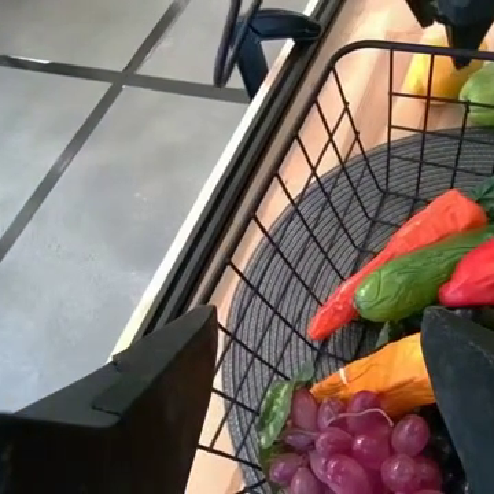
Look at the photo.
**The cucumber near (430, 275) right of jaws? (Y/N)**
Y

**Does 30 cm of forward motion undershoot the carrot near (428, 228), in terms of where the gripper's fingertips end up? (Y/N)**
N

**So, are my fingers currently right of the carrot near (428, 228)? (Y/N)**
N

